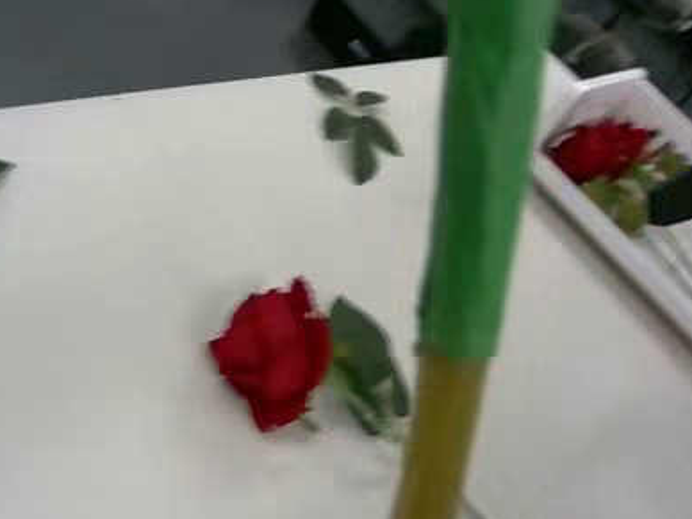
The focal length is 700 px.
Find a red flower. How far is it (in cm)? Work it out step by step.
Position in the image: (273, 352)
Edges: (247, 297), (306, 405)
Size in pixels = sqrt((306 - 247)**2 + (405 - 297)**2) = 123 px
Physical size ~ 7.4 cm
Depth = focal length * physical size / size in pixels = 700 * 7.4 / 123 = 42.1 cm
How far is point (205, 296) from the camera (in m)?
0.486
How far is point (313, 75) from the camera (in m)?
0.757
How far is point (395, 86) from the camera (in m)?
0.835
